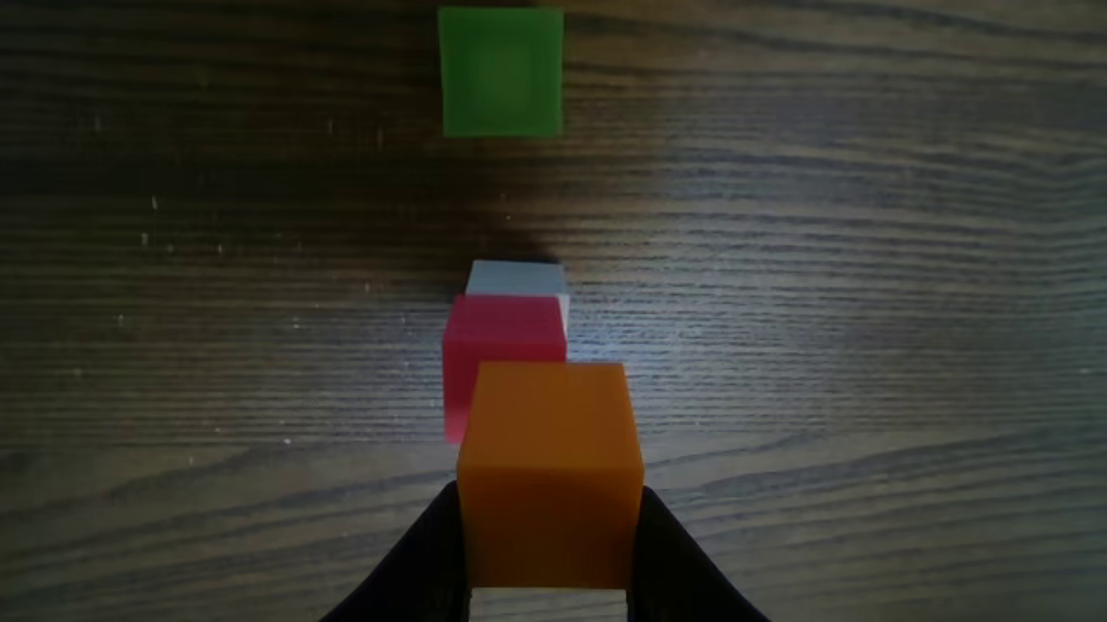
Operator: Does the orange cube located at (549, 460) have a width larger than 0.06 m? Reply YES or NO.
Robot: NO
Operator: I need the actual distance from the orange cube located at (549, 460) to the green cube located at (502, 71), not the on-screen one. In meters, please. Digits only.
Robot: 0.082
Operator: Depth reading at the red cube located at (504, 342), in meters? Digits only.
Robot: 0.113
Operator: From where this photo was taken, how far away is the white cube located at (518, 279), in meters? Digits only.
Robot: 0.150
